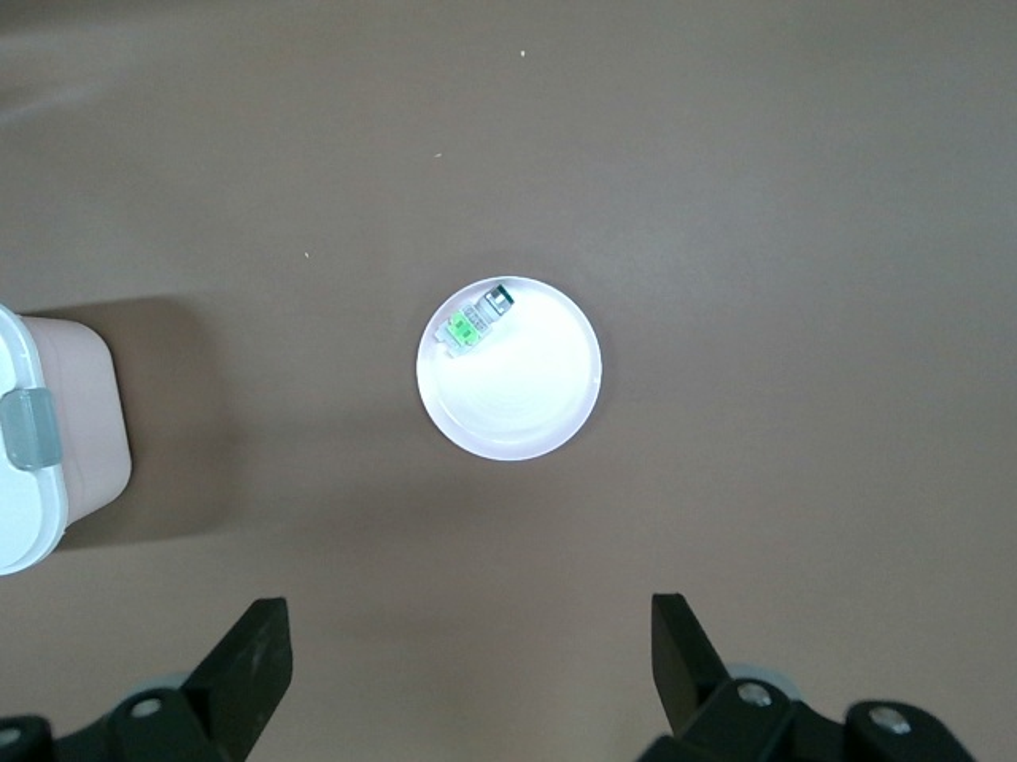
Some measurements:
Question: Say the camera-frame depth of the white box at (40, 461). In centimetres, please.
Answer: about 49.5 cm

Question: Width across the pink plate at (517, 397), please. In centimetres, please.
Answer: about 18.5 cm

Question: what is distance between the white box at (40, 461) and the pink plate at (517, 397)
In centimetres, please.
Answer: about 41.5 cm

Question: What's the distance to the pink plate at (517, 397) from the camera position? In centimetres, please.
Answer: about 63.3 cm

